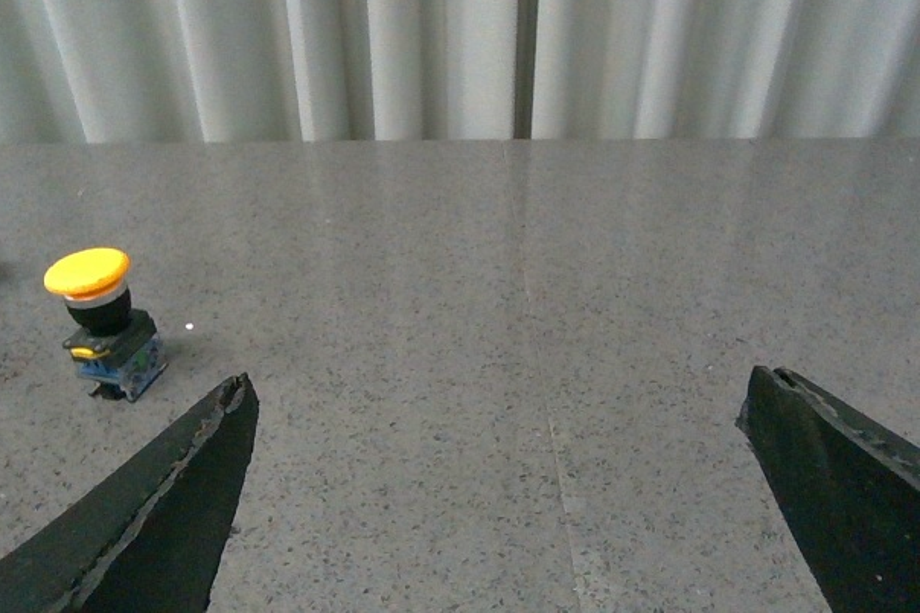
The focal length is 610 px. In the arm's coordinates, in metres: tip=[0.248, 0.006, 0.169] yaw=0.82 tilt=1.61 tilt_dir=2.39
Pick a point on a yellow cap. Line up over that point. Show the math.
Yellow cap: pixel (89, 273)
Where the gripper would land: below the picture
Offset right in the picture ≈ -0.180 m
Offset up in the picture ≈ 0.178 m
Picture right, in the arm's axes = (cos(yaw), sin(yaw)) = (cos(0.82), sin(0.82)) = (0.682, 0.731)
Picture up, in the arm's axes = (-sin(yaw), cos(yaw)) = (-0.731, 0.682)
Move = offset right × picture right + offset up × picture up = -0.180 × (0.682, 0.731) + 0.178 × (-0.731, 0.682) = (-0.253, -0.010) m
Target = tip + move = (0.248, 0.006) + (-0.253, -0.010) = (-0.005, -0.004) m
Length of the move = √((-0.253)² + (-0.010)²) = 0.253 m
Lined up to begin with (within 0.02 m)? 0.253 ≥ 0.02, so no
